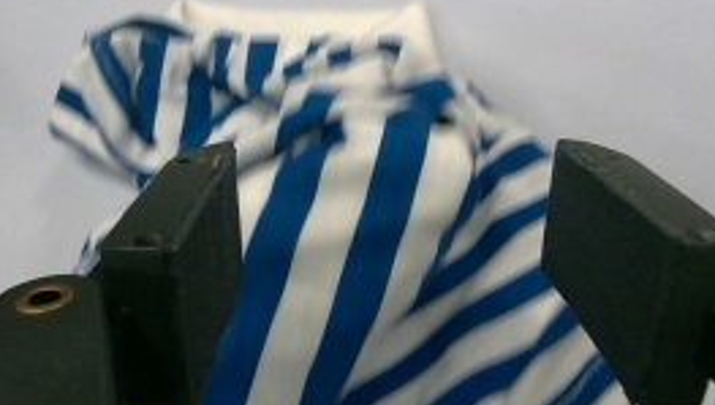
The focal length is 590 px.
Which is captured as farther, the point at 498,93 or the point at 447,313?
the point at 498,93

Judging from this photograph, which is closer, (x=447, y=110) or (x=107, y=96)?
(x=447, y=110)

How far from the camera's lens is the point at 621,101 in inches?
7.40

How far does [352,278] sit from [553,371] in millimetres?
61

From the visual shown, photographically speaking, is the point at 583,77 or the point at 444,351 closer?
the point at 444,351

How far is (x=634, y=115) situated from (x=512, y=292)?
2.70 inches

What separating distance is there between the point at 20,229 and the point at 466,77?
0.197 metres

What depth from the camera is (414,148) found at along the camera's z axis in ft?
0.568

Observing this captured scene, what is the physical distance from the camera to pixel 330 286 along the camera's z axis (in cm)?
16.5

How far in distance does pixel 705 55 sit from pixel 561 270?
12.6 cm

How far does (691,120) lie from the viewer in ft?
0.587

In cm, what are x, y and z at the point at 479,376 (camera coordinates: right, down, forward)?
(3.5, 4.9, 16.8)

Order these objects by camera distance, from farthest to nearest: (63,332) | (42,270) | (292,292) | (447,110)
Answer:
(42,270)
(447,110)
(292,292)
(63,332)

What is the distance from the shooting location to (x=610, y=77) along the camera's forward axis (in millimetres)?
193

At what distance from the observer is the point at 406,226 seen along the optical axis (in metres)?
0.167

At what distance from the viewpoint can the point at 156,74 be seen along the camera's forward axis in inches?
9.78

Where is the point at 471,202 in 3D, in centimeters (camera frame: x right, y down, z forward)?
(3.5, 0.0, 18.1)

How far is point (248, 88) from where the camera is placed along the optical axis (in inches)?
9.09

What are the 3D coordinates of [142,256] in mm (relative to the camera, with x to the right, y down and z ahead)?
(-26, 7, 72)

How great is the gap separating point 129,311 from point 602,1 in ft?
0.639

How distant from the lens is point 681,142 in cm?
17.7

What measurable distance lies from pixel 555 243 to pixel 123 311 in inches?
2.88

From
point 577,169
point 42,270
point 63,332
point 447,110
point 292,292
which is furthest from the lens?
point 42,270
